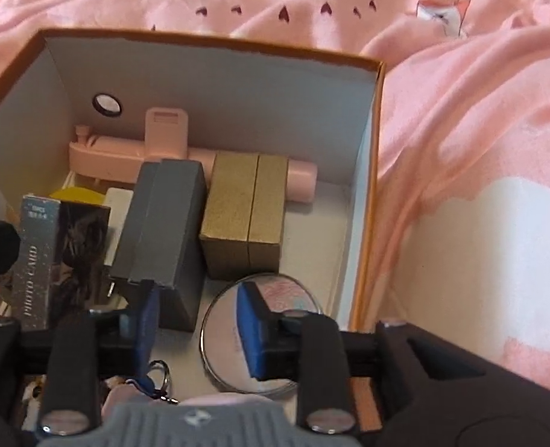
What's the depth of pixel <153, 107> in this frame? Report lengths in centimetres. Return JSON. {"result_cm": 27.6}
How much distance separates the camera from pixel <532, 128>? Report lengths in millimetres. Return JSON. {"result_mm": 238}
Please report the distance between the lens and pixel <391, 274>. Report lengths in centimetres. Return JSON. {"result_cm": 23.8}
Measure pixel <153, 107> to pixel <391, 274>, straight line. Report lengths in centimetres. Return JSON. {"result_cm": 17.8}
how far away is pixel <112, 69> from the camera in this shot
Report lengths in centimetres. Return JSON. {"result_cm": 26.1}
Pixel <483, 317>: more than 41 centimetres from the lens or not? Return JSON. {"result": false}
